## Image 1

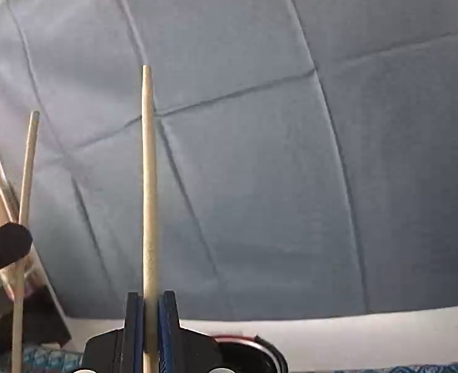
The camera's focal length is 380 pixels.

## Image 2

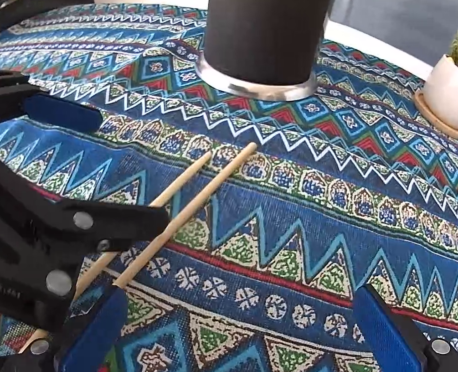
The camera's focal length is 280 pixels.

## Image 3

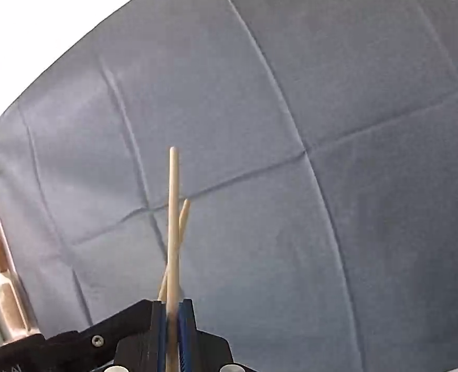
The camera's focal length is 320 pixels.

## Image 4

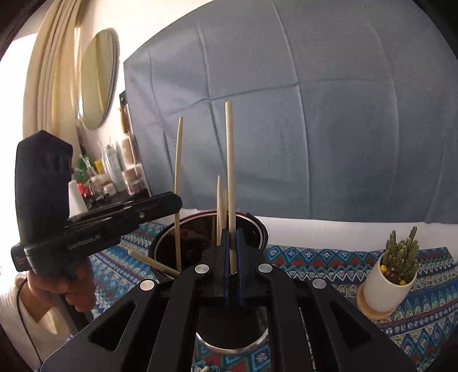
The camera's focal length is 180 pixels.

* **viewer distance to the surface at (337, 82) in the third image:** 32.7 centimeters
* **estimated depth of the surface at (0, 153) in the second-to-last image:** 52.9 centimeters
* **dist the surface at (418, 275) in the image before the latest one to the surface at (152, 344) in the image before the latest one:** 32.3 centimeters
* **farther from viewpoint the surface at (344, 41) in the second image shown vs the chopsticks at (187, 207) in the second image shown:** the surface at (344, 41) in the second image shown
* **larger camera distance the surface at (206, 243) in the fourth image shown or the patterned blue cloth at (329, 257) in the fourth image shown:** the patterned blue cloth at (329, 257) in the fourth image shown
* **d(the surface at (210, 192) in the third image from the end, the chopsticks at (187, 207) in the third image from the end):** 1.6 centimeters
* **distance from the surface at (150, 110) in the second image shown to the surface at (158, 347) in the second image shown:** 16.2 centimeters
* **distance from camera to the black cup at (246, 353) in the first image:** 24.1 centimeters
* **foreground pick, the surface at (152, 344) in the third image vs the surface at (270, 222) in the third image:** the surface at (152, 344) in the third image
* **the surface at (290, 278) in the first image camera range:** 48.3 centimeters
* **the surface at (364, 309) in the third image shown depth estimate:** 32.4 centimeters
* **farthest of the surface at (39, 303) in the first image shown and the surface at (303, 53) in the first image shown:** the surface at (39, 303) in the first image shown
